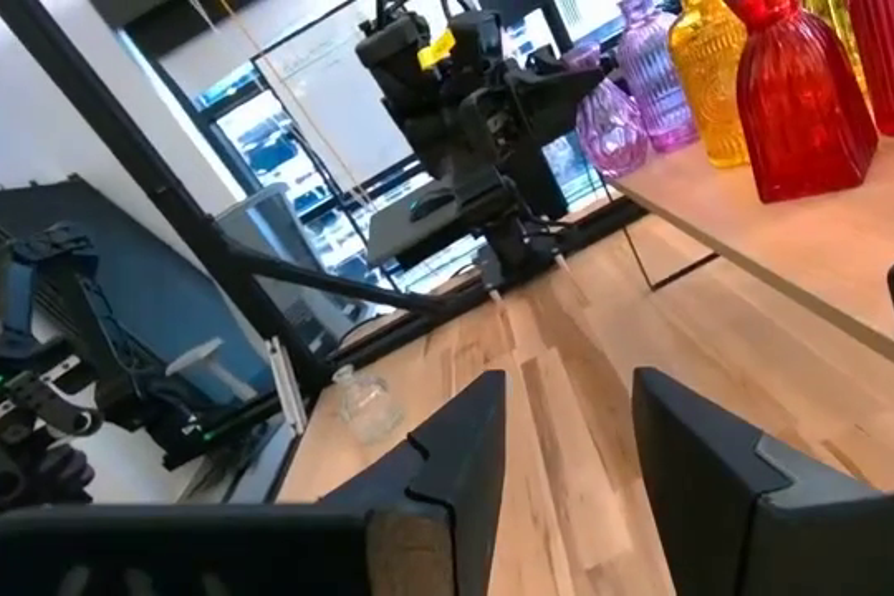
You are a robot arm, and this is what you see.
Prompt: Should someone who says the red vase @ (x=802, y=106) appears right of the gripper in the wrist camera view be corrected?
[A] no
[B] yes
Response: A

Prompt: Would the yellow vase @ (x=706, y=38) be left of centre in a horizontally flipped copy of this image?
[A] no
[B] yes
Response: B

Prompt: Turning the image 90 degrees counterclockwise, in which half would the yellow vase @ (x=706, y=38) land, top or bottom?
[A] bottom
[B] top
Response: B

